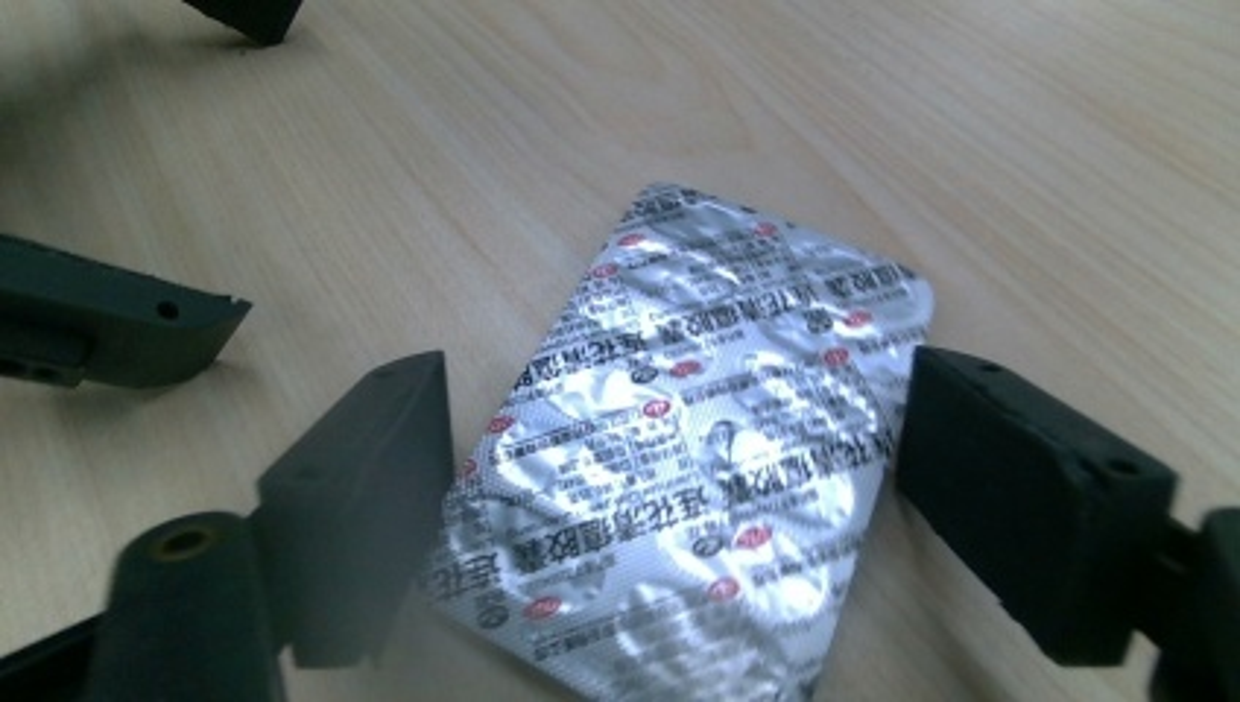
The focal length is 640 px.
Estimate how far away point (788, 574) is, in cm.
8.7
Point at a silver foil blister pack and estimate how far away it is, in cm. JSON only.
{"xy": [659, 501], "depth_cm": 9.3}
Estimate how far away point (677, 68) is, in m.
0.156
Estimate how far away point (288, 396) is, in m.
0.114
